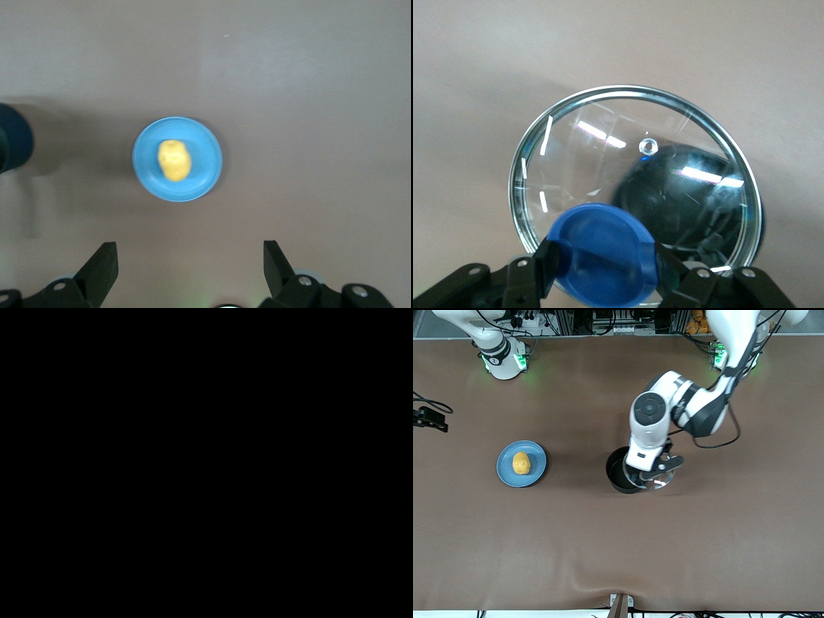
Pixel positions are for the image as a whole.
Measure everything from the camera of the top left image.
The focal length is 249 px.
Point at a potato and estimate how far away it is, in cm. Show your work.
Location: (174, 160)
Edge pixels: (166, 140), (182, 179)
Apparent span = sqrt((182 - 166)^2 + (179 - 140)^2) = 42 px
True span: about 9.0 cm
Depth = focal length * true span / apparent span = 249 * 9.0 / 42 = 53.4 cm
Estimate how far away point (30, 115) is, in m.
0.578
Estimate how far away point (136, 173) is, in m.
0.577
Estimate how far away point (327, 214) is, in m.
0.595
